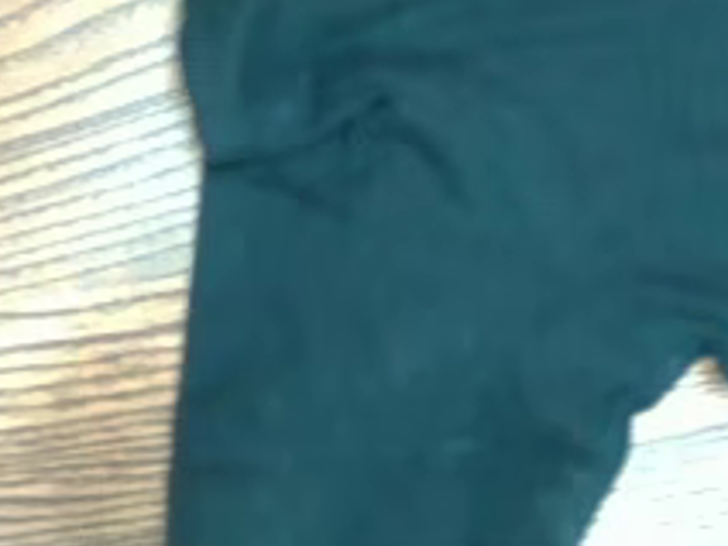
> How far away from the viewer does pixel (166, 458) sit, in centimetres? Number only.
33.6
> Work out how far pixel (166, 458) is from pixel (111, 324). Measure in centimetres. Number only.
4.3
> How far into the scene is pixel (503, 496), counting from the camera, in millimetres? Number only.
340
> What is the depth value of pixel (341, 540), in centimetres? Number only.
33.7
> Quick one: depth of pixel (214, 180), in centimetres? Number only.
34.0
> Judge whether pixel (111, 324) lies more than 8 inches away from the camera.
Yes.
